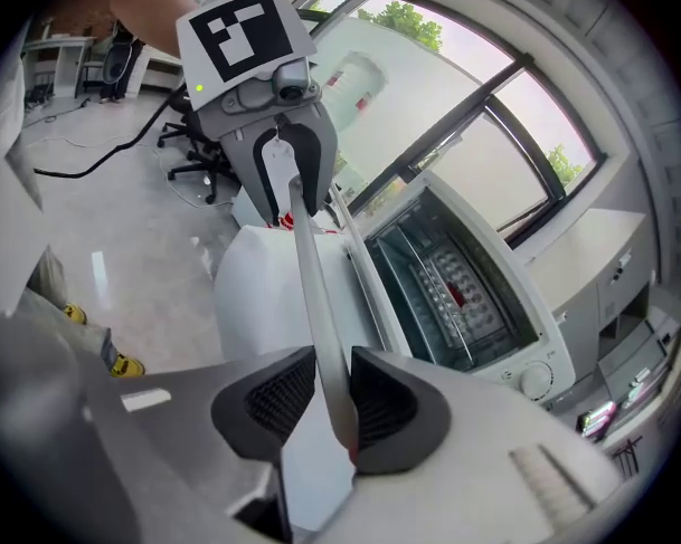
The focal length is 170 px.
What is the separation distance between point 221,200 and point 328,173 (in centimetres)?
131.9

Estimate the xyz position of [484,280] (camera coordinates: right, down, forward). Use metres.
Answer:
(0.359, 0.025, 0.355)

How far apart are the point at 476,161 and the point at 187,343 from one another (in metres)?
1.967

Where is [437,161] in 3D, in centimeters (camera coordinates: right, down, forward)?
(71.6, -79.4, 100.9)

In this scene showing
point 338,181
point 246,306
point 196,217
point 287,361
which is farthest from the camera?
point 338,181

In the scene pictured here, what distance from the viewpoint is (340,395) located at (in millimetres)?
93

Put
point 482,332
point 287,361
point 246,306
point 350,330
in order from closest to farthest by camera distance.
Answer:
1. point 287,361
2. point 246,306
3. point 350,330
4. point 482,332

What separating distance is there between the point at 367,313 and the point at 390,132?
4.250ft

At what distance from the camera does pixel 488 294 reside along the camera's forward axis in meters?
0.349

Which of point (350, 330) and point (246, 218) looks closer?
point (350, 330)

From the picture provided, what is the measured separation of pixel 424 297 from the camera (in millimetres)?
432

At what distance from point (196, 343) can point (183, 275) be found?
348 millimetres

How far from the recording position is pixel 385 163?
1.085 meters

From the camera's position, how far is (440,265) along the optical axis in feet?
1.493

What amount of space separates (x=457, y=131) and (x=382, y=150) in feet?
1.810

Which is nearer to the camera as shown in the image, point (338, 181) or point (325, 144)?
point (325, 144)

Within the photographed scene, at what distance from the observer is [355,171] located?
1.211 m

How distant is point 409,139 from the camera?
3.115ft

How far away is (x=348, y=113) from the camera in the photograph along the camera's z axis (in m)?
0.660

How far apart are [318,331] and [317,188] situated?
13.2cm

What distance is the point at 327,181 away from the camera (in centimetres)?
15.8

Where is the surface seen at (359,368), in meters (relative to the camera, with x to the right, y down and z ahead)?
(0.011, 0.056, 0.093)
